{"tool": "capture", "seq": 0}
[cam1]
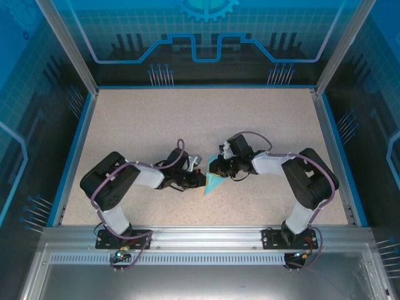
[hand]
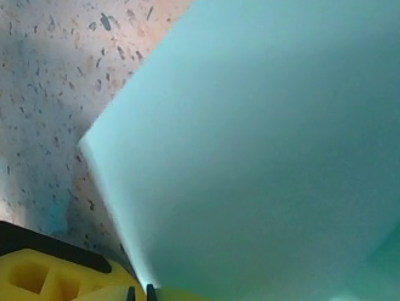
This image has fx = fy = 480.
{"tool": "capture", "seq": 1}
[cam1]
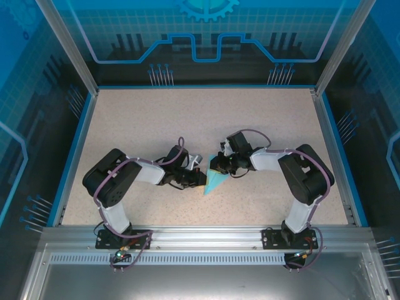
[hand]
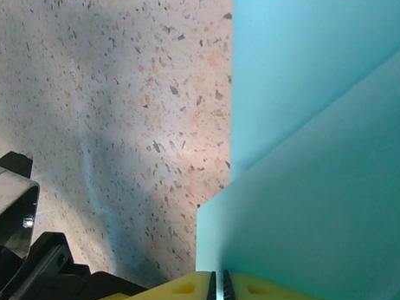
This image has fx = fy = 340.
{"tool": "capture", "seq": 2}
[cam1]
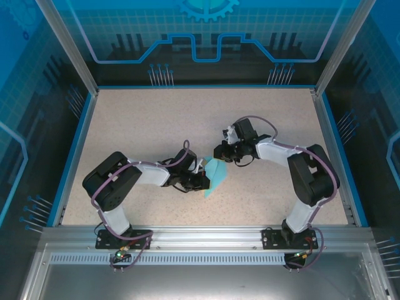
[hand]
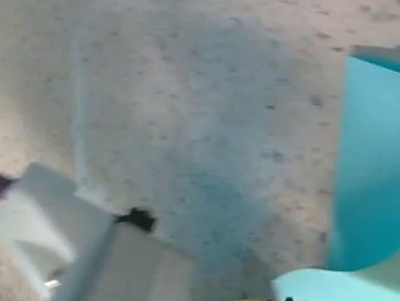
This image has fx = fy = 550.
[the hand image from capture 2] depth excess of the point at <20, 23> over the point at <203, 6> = 0.145 metres.
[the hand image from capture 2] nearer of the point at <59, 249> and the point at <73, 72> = The point at <59, 249>.
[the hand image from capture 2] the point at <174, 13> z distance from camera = 0.209 metres.
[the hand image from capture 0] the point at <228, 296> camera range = 0.099 metres.
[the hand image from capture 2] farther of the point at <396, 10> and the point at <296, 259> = The point at <296, 259>.
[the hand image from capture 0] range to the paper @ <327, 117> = 0.082 metres.
